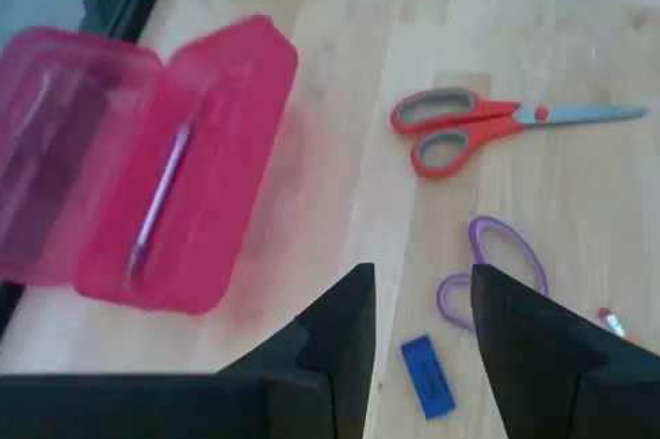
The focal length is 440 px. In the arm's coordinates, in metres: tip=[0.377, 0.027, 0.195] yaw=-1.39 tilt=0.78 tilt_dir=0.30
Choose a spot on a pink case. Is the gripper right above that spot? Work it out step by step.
Pink case: at (64, 130)
Where the gripper would land: (436, 359)
Offset right in the picture ≈ -0.317 m
Offset up in the picture ≈ 0.191 m
Picture right, in the arm's axes = (cos(yaw), sin(yaw)) = (cos(-1.39), sin(-1.39)) = (0.180, -0.984)
Picture up, in the arm's axes = (-sin(yaw), cos(yaw)) = (0.984, 0.180)
Move = offset right × picture right + offset up × picture up = -0.317 × (0.180, -0.984) + 0.191 × (0.984, 0.180) = (0.131, 0.346) m
Target = tip + move = (0.377, 0.027) + (0.131, 0.346) = (0.508, 0.373) m
Distance to move = √(0.131² + 0.346²) = 0.370 m
Lined up (within 0.02 m)? 0.370 ≥ 0.02, so no
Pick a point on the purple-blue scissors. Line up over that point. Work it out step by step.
Purple-blue scissors: at (483, 224)
Where the gripper would land: (436, 359)
Offset right in the picture ≈ 0.037 m
Offset up in the picture ≈ 0.090 m
Picture right, in the arm's axes = (cos(yaw), sin(yaw)) = (cos(-1.39), sin(-1.39)) = (0.180, -0.984)
Picture up, in the arm's axes = (-sin(yaw), cos(yaw)) = (0.984, 0.180)
Move = offset right × picture right + offset up × picture up = 0.037 × (0.180, -0.984) + 0.090 × (0.984, 0.180) = (0.095, -0.020) m
Target = tip + move = (0.377, 0.027) + (0.095, -0.020) = (0.472, 0.007) m
Distance to move = √(0.095² + (-0.020)²) = 0.097 m
Already lined up (within 0.02 m)? 0.097 ≥ 0.02, so no
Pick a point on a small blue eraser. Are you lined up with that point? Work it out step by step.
Small blue eraser: at (419, 355)
Where the gripper would land: (436, 359)
Offset right in the picture ≈ -0.012 m
Offset up in the picture ≈ 0.002 m
Picture right, in the arm's axes = (cos(yaw), sin(yaw)) = (cos(-1.39), sin(-1.39)) = (0.180, -0.984)
Picture up, in the arm's axes = (-sin(yaw), cos(yaw)) = (0.984, 0.180)
Move = offset right × picture right + offset up × picture up = -0.012 × (0.180, -0.984) + 0.002 × (0.984, 0.180) = (0.000, 0.012) m
Target = tip + move = (0.377, 0.027) + (0.000, 0.012) = (0.377, 0.039) m
Distance to move = √(0.000² + 0.012²) = 0.012 m
Lined up (within 0.02 m)? 0.012 < 0.02, so yes
